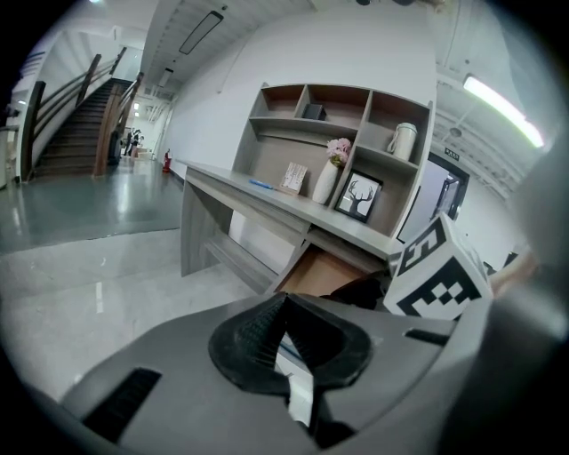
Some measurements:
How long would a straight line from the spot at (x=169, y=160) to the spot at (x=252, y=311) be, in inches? Looks like 129.6 inches.
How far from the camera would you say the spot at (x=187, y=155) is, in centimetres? I'd say 156.3 centimetres.
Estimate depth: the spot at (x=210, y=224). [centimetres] It's about 77.4 centimetres away.
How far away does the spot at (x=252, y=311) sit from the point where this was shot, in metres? Looks like 0.069 metres.
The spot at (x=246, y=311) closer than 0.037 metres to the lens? No.
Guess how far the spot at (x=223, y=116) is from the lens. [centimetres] Roughly 106.2 centimetres from the viewpoint.
